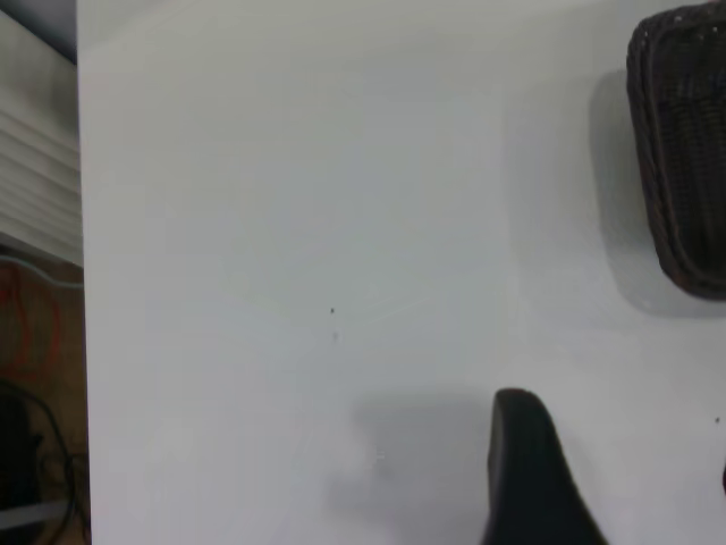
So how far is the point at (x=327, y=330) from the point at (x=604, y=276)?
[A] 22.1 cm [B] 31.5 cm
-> A
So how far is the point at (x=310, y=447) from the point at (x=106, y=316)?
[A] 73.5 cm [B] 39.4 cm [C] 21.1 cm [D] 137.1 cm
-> C
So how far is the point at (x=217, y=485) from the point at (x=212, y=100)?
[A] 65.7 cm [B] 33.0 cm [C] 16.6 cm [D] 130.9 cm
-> B
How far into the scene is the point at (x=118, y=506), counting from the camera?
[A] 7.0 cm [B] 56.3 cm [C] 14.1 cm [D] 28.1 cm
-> B
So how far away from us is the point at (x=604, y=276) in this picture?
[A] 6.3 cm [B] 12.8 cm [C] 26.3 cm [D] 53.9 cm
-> D
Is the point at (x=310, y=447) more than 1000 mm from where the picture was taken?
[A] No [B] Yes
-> A
